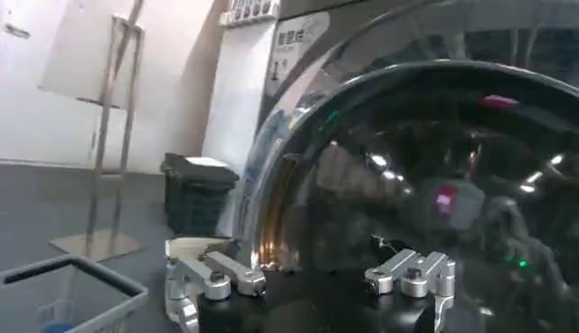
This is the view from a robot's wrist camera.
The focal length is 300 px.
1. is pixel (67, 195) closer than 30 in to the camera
no
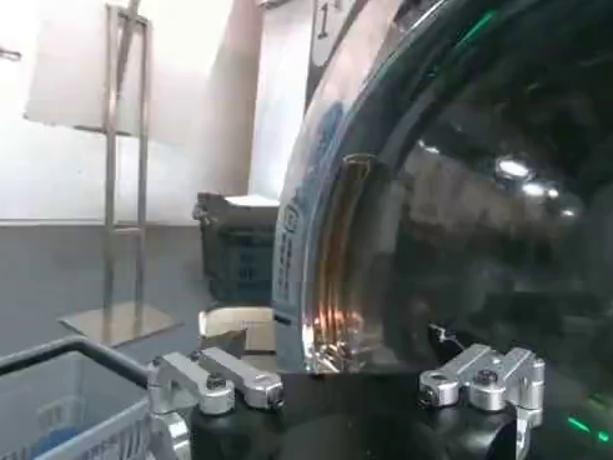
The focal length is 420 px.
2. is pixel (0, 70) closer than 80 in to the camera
no
